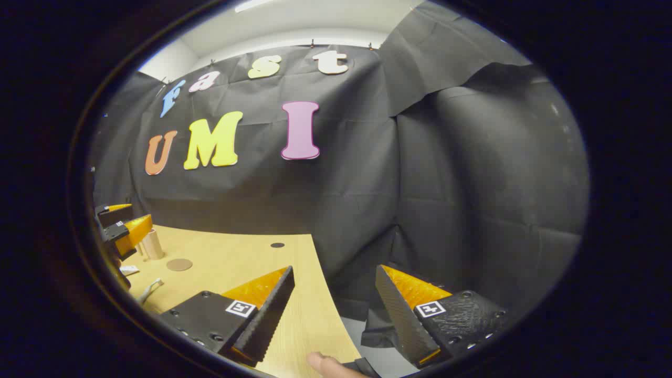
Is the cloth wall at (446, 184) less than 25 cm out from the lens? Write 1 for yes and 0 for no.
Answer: 0
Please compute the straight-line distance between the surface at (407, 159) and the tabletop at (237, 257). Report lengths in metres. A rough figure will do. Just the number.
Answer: 0.77
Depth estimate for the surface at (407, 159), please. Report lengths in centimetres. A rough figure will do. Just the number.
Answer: 66
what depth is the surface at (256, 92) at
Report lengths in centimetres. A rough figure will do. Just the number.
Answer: 66
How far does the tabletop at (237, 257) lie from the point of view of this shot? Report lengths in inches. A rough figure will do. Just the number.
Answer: 17
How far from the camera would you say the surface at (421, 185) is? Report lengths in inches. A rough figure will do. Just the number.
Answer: 23
